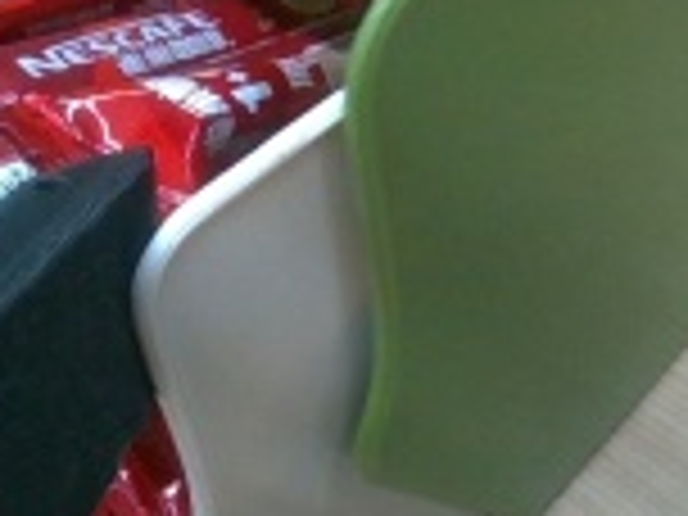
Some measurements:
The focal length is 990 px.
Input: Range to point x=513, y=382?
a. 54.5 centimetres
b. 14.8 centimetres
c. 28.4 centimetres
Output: b
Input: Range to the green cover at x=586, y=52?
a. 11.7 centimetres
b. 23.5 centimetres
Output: a
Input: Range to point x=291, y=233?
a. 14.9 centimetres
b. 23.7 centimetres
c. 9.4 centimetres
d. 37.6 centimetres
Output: c
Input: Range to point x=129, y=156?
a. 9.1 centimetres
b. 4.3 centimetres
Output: a
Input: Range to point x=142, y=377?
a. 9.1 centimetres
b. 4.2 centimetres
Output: a
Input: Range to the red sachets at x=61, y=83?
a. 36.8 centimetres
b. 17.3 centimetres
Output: b
